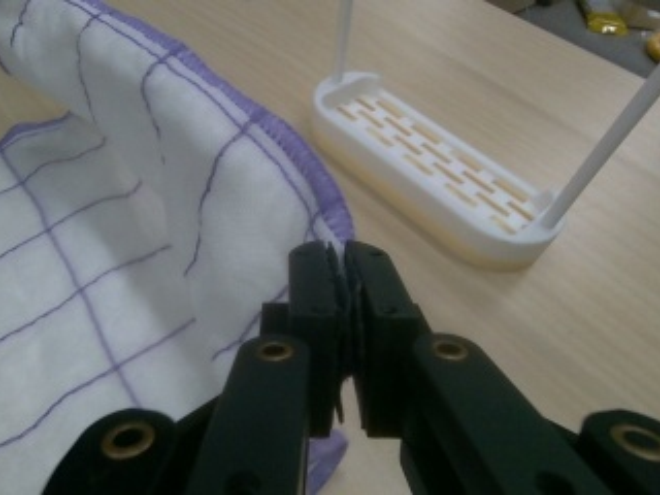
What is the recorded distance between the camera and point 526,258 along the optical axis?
24.2 cm

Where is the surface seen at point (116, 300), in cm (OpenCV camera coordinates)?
(-10.2, 2.5, 20.6)

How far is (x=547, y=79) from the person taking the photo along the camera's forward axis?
0.380 m

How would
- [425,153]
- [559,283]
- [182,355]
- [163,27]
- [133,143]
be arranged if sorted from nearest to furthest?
1. [133,143]
2. [182,355]
3. [559,283]
4. [425,153]
5. [163,27]

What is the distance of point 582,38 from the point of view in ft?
6.108

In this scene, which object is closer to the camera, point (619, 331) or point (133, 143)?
point (133, 143)

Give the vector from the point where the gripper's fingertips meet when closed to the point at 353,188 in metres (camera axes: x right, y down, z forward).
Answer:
(0.015, -0.042, 0.160)

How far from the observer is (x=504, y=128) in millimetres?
330

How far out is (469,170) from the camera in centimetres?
27.9

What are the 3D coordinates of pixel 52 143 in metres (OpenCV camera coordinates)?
(-0.171, -0.064, 0.262)

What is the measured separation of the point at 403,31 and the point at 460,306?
0.905 ft

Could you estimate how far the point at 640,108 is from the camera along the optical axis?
0.182 m

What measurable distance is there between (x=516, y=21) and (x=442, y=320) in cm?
35.0

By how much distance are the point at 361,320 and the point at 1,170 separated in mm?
260

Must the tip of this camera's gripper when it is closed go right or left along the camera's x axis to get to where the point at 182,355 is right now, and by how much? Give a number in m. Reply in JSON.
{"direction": "left", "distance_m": 0.065}

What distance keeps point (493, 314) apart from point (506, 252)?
32mm

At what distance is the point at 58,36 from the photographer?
0.591 ft

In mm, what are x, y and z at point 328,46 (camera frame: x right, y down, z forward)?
(-1, -166, 370)

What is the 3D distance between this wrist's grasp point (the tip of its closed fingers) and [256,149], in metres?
0.037

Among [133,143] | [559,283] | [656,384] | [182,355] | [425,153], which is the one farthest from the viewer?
[425,153]

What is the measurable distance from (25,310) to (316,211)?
16.2 centimetres

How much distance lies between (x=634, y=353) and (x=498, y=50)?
28.1 cm

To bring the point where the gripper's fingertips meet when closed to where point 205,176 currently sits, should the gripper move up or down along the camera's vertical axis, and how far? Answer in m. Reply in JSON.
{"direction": "up", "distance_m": 0.027}

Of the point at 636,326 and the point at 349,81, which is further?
the point at 349,81

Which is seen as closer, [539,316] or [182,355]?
[182,355]

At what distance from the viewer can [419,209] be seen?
0.253 meters

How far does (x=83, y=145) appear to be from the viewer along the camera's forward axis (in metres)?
0.265
